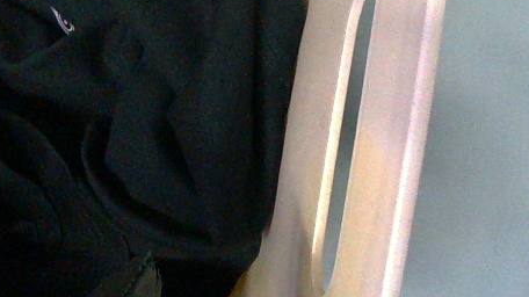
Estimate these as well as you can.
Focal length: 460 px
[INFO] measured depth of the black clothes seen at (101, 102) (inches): 9.5
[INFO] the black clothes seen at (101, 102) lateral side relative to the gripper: left
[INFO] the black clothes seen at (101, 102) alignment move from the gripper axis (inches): 4.4 to the left, 1.1 down
